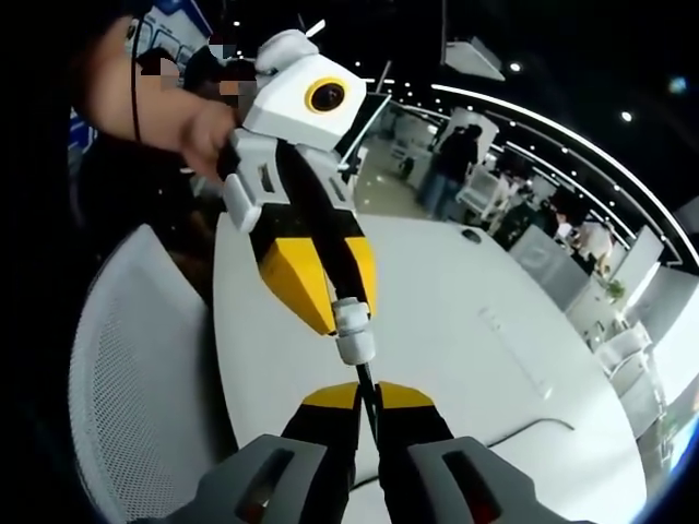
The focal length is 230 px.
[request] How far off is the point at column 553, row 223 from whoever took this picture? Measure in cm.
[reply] About 190 cm
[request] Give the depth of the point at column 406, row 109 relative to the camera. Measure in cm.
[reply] About 437 cm
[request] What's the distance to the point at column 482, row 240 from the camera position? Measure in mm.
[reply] About 979 mm
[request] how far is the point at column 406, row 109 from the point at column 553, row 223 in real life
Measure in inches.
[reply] About 166 in
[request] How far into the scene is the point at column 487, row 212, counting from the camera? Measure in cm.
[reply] About 254 cm
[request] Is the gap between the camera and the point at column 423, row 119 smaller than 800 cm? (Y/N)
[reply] Y
